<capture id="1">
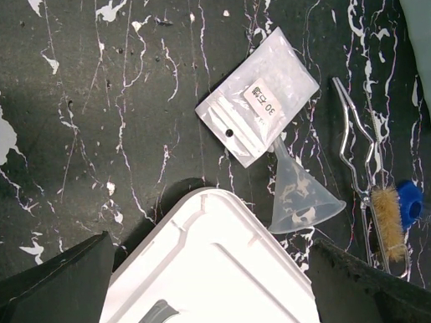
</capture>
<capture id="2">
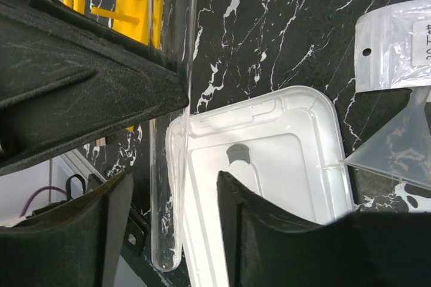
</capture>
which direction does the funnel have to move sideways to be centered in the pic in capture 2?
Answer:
left
